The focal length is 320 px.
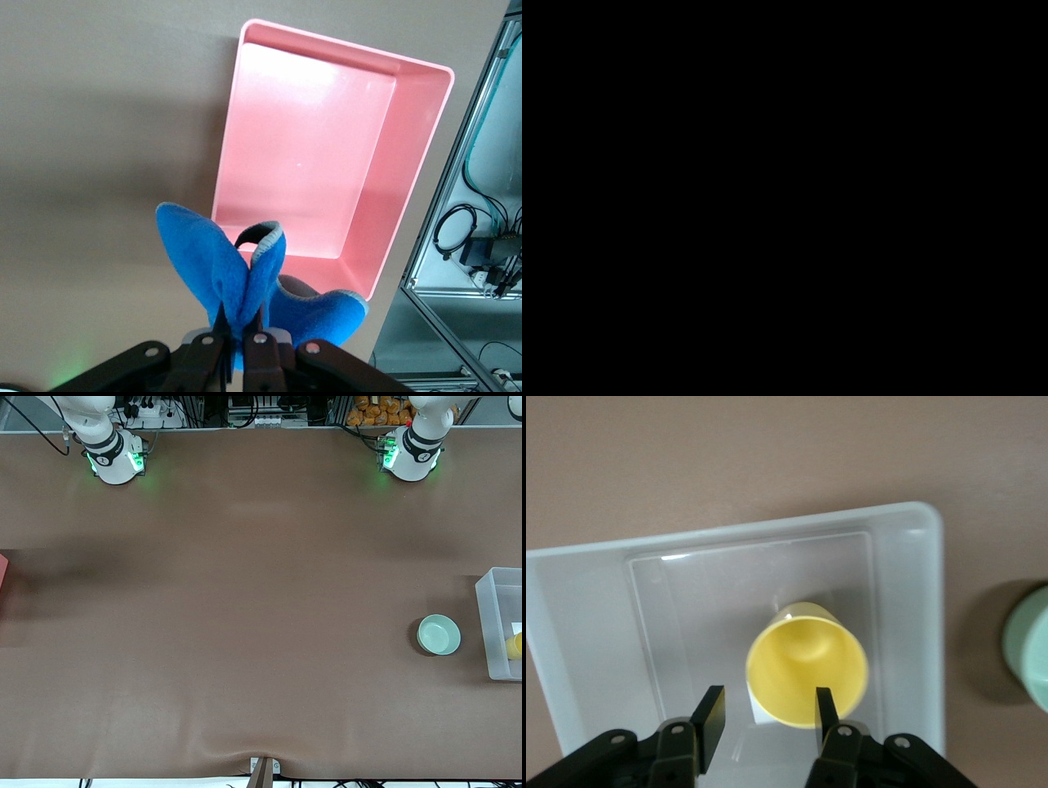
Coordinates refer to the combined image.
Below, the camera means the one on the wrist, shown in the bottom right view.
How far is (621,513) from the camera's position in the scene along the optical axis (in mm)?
270

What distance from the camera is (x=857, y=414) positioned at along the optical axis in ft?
0.814

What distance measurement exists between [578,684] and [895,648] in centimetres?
23.9

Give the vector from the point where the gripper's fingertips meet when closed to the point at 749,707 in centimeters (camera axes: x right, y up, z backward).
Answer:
(-2.9, -4.6, -14.0)

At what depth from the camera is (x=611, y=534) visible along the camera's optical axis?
27.4 centimetres

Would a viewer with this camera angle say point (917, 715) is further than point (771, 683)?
No

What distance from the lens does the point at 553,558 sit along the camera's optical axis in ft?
0.611

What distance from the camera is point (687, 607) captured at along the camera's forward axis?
0.285 meters

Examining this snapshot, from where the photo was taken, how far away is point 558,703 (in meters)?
0.199

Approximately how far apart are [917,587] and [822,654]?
11.8 cm

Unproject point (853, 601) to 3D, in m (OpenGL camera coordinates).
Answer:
(0.056, -0.005, -0.280)

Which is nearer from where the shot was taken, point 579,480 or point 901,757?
point 901,757

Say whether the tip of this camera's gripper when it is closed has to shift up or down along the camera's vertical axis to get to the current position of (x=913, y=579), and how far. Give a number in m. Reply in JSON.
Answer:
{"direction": "up", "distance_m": 0.073}

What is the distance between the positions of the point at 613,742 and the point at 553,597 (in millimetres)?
142

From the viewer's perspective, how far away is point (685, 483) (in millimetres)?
263

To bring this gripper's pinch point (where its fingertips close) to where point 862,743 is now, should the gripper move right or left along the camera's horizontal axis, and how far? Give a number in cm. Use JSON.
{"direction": "right", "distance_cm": 3.7}

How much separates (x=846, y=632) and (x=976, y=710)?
7.44 inches

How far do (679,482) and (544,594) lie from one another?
0.429 ft

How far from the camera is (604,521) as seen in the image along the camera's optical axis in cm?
27.2

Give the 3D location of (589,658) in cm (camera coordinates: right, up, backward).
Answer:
(-18.9, -5.9, -29.6)

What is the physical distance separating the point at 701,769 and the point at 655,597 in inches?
7.57

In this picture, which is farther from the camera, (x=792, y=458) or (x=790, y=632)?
(x=790, y=632)

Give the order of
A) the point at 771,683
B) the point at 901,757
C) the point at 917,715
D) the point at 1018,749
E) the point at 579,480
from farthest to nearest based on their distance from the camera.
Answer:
the point at 1018,749 → the point at 579,480 → the point at 771,683 → the point at 917,715 → the point at 901,757

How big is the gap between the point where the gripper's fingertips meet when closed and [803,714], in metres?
0.064

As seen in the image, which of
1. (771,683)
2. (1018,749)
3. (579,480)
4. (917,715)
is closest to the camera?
(917,715)

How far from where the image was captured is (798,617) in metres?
0.203

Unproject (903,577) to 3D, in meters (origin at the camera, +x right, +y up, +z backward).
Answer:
(0.079, 0.012, -0.220)
